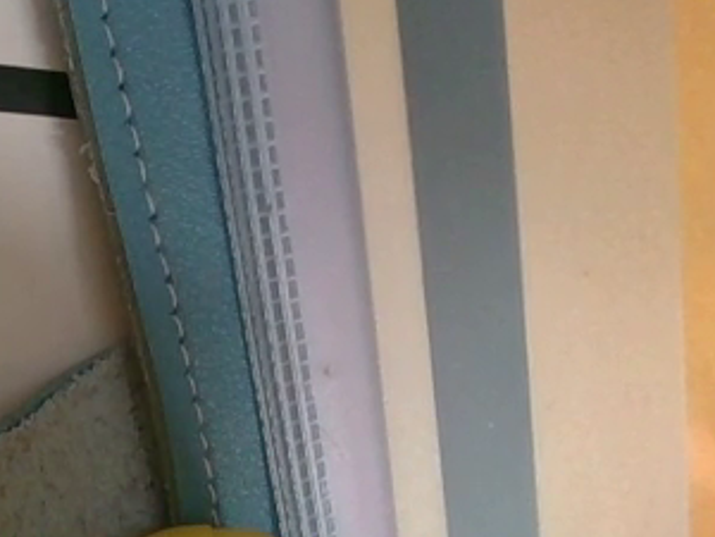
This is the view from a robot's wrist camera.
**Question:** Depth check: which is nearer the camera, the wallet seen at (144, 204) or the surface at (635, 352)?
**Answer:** wallet seen at (144, 204)

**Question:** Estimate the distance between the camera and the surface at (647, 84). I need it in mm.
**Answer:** 110

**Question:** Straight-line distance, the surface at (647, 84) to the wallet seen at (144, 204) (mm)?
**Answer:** 60

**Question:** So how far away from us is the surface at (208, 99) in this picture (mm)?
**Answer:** 80

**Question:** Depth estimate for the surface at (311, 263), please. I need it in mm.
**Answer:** 87

